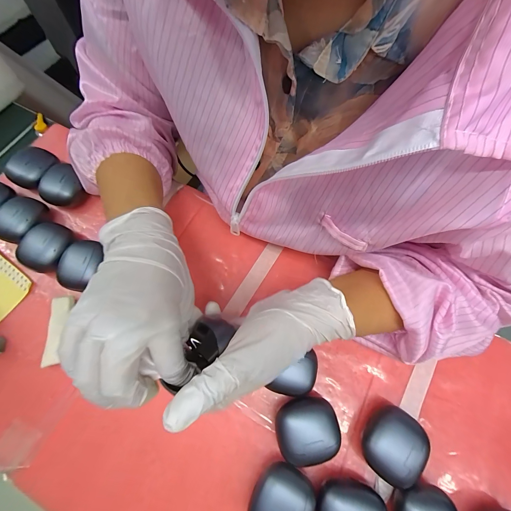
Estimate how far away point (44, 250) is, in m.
0.261
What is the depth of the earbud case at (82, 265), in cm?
26.9
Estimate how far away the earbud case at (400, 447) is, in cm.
22.0
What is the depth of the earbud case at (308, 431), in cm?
22.2
